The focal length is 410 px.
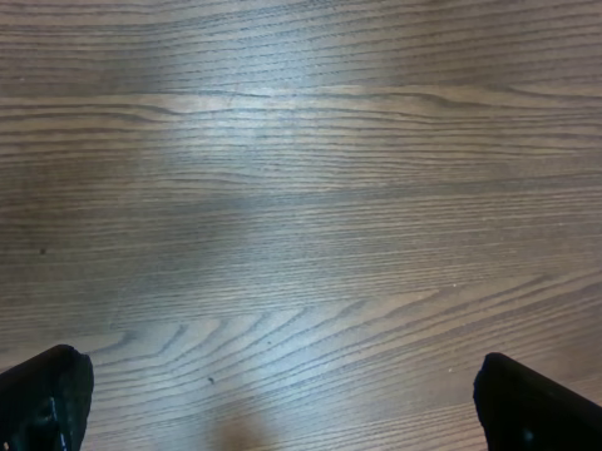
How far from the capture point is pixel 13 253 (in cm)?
25.4

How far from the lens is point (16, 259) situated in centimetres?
25.6

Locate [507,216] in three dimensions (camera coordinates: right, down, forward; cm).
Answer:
(17.4, -0.8, 35.2)

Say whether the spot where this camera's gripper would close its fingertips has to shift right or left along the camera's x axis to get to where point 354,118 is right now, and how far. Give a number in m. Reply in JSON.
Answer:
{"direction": "right", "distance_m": 0.043}

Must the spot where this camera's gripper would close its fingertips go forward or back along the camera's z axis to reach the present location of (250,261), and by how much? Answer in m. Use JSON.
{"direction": "forward", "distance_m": 0.205}

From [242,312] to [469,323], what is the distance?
0.207 m

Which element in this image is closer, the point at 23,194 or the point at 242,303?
the point at 23,194

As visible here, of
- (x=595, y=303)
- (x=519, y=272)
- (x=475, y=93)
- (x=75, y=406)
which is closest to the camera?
(x=75, y=406)

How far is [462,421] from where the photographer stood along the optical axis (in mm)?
402

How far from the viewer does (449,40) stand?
29.9 cm

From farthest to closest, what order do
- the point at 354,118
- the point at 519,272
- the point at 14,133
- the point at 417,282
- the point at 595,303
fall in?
the point at 595,303, the point at 519,272, the point at 417,282, the point at 354,118, the point at 14,133

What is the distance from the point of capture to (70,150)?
9.80 inches

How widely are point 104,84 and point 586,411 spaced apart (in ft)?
0.890

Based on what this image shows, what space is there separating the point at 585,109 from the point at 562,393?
1.163ft

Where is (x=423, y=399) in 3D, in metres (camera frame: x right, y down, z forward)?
(0.113, 0.161, 0.381)

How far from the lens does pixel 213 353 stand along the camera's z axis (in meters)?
0.311

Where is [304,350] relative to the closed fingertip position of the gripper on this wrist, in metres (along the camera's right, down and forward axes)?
(0.008, 0.068, 0.237)

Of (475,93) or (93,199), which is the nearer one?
(93,199)

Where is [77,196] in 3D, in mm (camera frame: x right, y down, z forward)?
(-146, -19, 256)

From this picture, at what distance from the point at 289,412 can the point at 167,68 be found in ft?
0.934

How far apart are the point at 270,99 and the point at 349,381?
0.242 meters

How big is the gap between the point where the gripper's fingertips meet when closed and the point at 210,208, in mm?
201

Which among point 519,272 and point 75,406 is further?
point 519,272

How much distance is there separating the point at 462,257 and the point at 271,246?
166 millimetres

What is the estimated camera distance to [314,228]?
0.307 metres

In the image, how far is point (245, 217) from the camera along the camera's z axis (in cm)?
29.1

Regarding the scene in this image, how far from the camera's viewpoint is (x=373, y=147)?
11.96 inches
